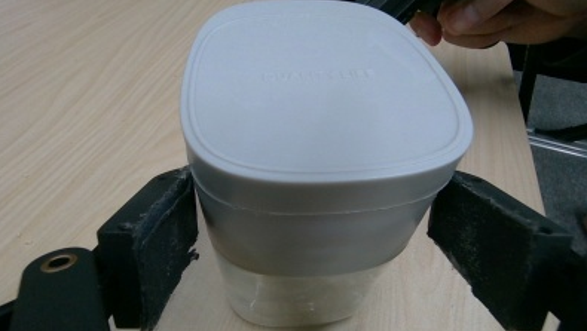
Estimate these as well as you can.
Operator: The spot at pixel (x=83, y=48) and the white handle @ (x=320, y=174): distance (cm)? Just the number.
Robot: 34
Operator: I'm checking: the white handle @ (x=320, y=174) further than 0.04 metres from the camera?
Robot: Yep
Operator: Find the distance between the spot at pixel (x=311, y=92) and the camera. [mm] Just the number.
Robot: 73
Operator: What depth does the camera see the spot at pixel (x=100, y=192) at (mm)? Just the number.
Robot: 198
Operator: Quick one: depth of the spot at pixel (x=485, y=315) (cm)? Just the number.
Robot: 16
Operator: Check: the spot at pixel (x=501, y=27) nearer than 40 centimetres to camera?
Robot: Yep
